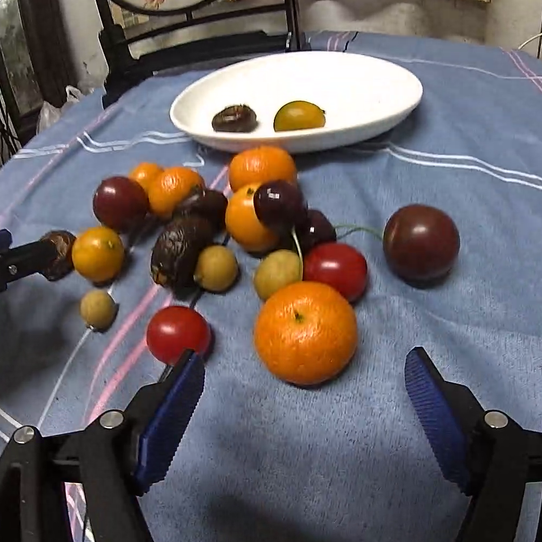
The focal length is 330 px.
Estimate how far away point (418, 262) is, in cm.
15.5
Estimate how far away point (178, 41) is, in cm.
105.2
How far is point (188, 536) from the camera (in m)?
0.097
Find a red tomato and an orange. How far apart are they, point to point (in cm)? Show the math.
Red tomato: at (175, 328), depth ≈ 14.2 cm
Orange: at (305, 333), depth ≈ 12.5 cm
Gap in the image plane ≈ 5.9 cm
Depth gap = 14.2 − 12.5 = 1.7 cm
Total distance = √(gap in the image plane² + depth gap²) = √(5.9² + 1.7²) = 6.1 cm
